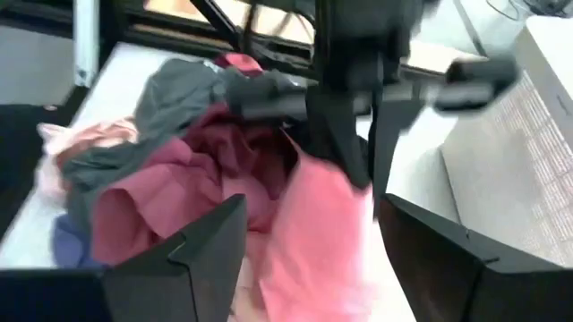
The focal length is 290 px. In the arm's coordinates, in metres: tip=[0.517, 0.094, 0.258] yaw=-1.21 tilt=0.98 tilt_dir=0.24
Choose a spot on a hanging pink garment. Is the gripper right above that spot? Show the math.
Hanging pink garment: at (318, 227)
Where the gripper would land: (257, 307)
Gap right in the picture ≈ 0.025 m
Gap up in the picture ≈ 0.026 m
Picture right, in the arm's axes = (cos(yaw), sin(yaw)) = (cos(-1.21), sin(-1.21)) = (0.353, -0.936)
Picture up, in the arm's axes = (-sin(yaw), cos(yaw)) = (0.936, 0.353)
Move = gap right · picture right + gap up · picture up = 0.025 · (0.353, -0.936) + 0.026 · (0.936, 0.353) = (0.033, -0.014) m
New position = tip + move = (0.517, 0.094) + (0.033, -0.014) = (0.550, 0.080) m
Length of the move = √(0.033² + (-0.014)²) = 0.036 m
Lined up (within 0.02 m)? 0.036 ≥ 0.02, so no
